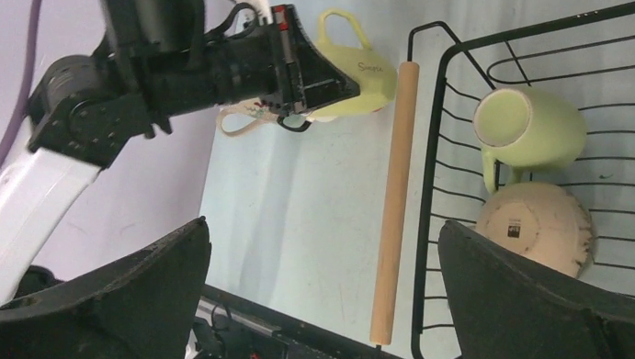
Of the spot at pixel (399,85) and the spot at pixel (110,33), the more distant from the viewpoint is the spot at pixel (399,85).
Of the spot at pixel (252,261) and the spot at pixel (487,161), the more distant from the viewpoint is the spot at pixel (252,261).
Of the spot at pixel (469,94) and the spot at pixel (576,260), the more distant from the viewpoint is the spot at pixel (469,94).
